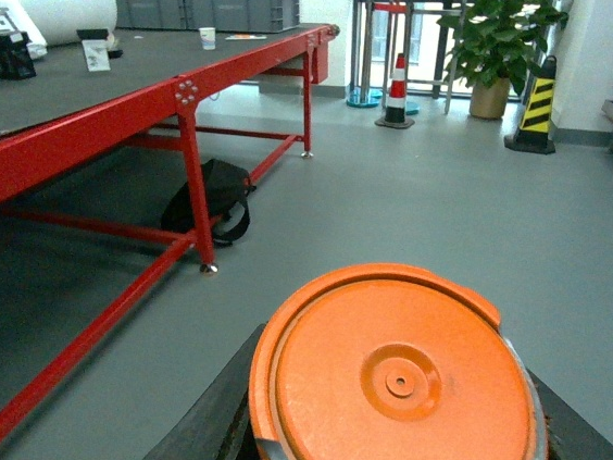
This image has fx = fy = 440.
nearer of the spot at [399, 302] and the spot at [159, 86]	The spot at [399, 302].
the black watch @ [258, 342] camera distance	Black watch not found.
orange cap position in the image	[397, 383]
